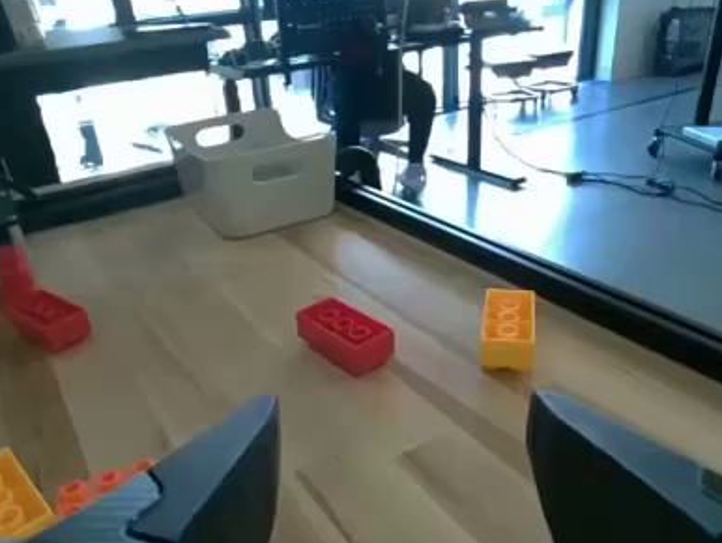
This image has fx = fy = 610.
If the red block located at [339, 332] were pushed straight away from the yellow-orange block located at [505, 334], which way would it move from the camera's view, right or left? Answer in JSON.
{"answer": "left"}
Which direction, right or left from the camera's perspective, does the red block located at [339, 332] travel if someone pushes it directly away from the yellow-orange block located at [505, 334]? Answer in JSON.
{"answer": "left"}
